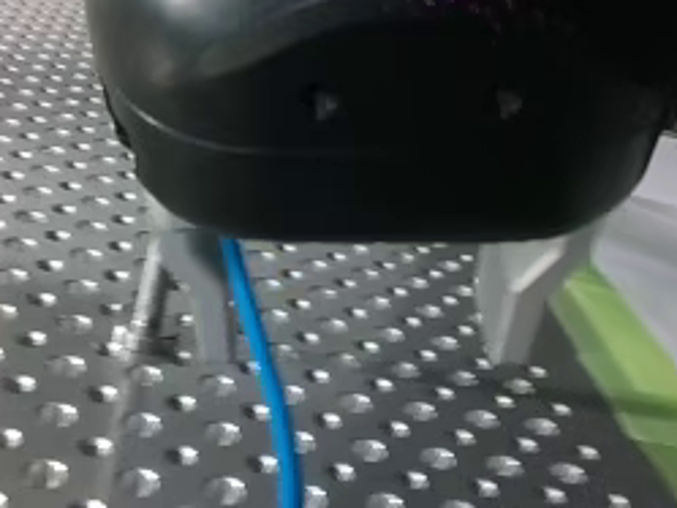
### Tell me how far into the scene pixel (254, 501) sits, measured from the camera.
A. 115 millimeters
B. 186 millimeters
B.

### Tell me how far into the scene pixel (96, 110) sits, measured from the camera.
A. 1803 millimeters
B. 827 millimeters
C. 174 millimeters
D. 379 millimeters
D.

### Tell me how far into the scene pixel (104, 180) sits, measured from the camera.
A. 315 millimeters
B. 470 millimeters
A.

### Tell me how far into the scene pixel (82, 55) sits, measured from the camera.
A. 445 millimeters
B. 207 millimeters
A.

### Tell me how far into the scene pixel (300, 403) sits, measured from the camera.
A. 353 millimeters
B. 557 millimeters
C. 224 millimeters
C.

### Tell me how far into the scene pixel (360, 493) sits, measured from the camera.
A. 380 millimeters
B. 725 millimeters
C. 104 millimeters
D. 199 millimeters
D.

